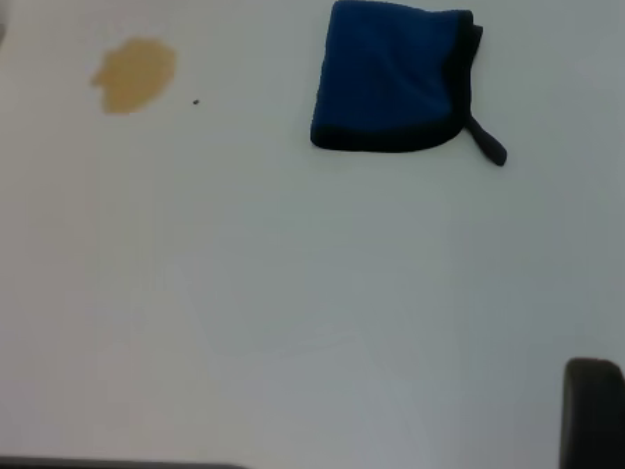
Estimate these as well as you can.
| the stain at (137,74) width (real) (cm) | 5.8 |
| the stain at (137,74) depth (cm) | 60.0 |
